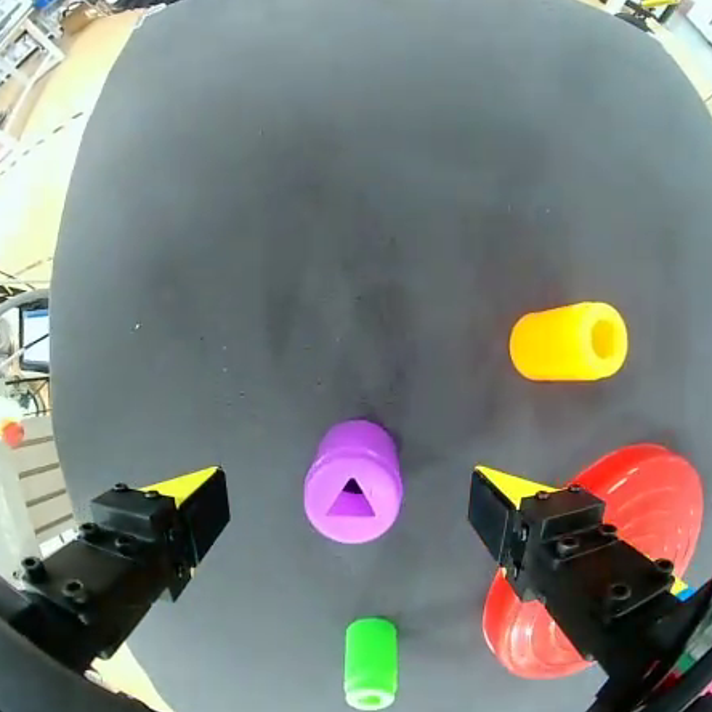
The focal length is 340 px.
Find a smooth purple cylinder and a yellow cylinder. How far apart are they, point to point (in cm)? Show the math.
Smooth purple cylinder: pixel (353, 481), depth ≈ 9.4 cm
Yellow cylinder: pixel (578, 342), depth ≈ 9.5 cm
Gap across the image ≈ 8.4 cm
Depth gap = 9.5 − 9.4 = 0.1 cm
Straight-line distance = √(gap across the image² + depth gap²) = √(8.4² + 0.1²) = 8.4 cm
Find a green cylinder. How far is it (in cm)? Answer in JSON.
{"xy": [371, 639], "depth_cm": 12.6}
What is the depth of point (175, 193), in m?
0.154
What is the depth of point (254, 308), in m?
0.149
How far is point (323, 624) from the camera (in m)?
0.141
